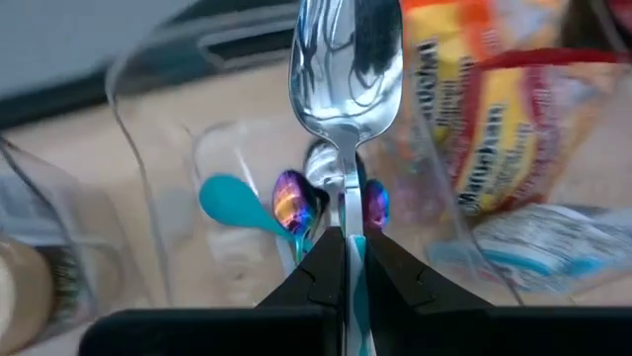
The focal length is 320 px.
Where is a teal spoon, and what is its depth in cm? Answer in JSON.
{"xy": [229, 201], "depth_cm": 23.8}
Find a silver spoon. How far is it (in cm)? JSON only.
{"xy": [346, 62], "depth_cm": 11.0}
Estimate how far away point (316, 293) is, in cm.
6.3
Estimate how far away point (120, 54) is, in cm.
24.8
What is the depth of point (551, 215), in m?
0.196
